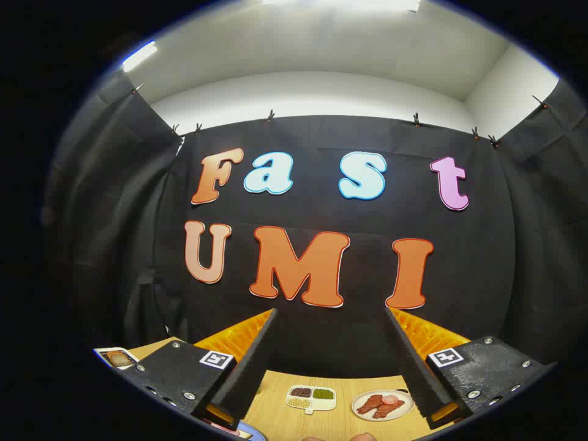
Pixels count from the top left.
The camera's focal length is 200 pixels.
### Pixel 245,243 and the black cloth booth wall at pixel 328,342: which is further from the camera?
Pixel 245,243

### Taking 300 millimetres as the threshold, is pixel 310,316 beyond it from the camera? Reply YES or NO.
YES

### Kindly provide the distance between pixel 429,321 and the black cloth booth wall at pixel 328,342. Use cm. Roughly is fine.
40 centimetres

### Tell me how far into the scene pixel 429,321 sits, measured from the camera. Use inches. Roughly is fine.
21 inches

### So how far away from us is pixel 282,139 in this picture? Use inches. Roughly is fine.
37 inches

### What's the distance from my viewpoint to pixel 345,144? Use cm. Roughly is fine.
84 centimetres

